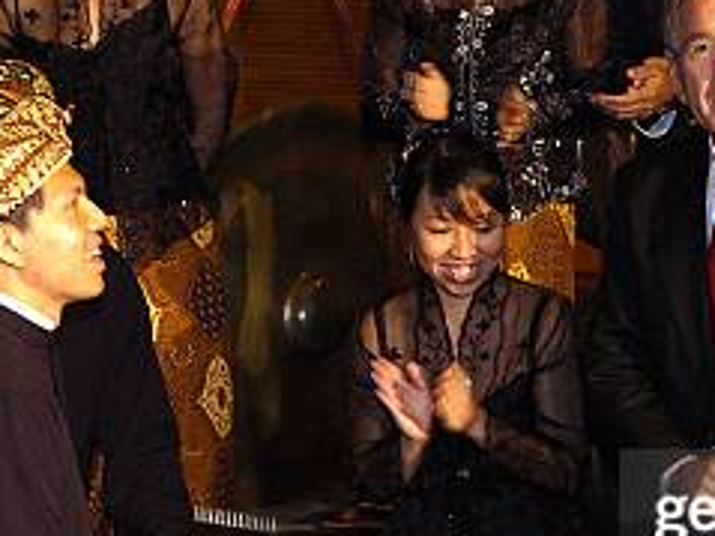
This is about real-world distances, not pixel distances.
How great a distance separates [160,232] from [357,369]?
0.75m

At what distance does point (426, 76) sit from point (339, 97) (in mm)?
2545

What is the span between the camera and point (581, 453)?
401 cm

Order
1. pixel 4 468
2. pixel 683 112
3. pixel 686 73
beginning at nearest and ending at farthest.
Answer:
pixel 4 468, pixel 686 73, pixel 683 112

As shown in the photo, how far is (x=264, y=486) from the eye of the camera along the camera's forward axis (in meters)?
5.03

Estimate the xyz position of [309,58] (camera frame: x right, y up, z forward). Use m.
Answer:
(-0.12, 0.53, 7.38)

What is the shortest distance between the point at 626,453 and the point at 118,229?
125cm

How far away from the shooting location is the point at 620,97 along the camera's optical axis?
4291mm

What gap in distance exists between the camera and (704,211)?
149 inches

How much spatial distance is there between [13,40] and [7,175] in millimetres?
1596

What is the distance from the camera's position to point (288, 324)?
5049 millimetres

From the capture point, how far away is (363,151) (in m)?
5.16

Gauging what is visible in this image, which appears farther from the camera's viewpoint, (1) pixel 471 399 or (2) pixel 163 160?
(2) pixel 163 160

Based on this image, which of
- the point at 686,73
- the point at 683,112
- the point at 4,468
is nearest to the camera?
the point at 4,468

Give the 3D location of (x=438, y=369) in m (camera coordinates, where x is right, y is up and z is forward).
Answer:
(0.11, -0.14, 4.08)

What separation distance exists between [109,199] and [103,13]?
0.30 metres

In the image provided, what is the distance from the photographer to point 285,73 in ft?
24.2

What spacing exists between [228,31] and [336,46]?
2352 millimetres

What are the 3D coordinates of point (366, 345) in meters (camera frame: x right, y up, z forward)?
(0.01, -0.11, 4.12)

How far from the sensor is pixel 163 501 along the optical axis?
3.44 m

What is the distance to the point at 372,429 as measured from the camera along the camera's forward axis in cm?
409

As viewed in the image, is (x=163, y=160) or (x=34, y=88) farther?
(x=163, y=160)
